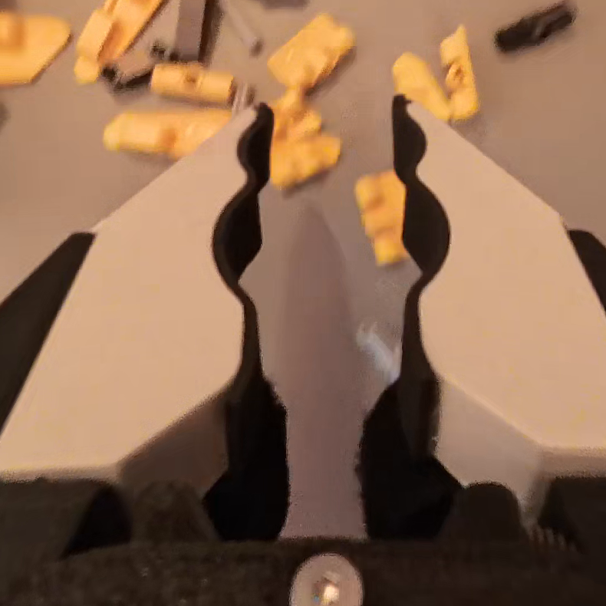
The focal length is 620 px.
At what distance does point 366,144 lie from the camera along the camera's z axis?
0.598 ft

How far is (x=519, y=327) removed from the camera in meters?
0.079

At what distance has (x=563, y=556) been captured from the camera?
0.189 feet

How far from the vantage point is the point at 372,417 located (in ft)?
0.605

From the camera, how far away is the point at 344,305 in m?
0.185

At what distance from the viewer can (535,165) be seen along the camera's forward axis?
0.178 meters

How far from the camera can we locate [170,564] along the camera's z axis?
58mm

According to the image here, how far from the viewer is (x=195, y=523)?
6.4cm

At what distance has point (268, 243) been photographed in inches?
7.32
